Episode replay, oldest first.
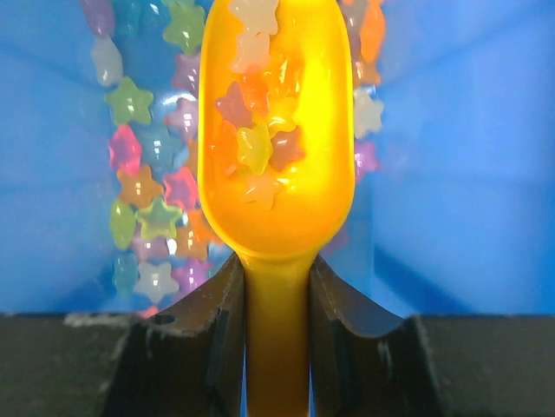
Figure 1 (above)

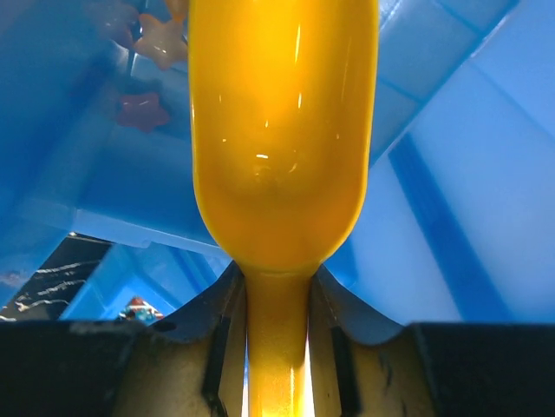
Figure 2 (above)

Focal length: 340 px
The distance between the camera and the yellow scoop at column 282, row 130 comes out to 11.6 cm.
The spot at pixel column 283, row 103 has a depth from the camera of 11.5 cm.
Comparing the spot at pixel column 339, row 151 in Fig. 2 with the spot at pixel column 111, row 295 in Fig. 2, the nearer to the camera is the spot at pixel column 339, row 151 in Fig. 2.
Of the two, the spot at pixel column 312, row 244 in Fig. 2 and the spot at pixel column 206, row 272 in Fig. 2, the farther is the spot at pixel column 206, row 272 in Fig. 2.
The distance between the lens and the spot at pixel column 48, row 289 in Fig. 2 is 27.6 cm.
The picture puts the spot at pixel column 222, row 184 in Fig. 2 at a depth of 11.9 cm.
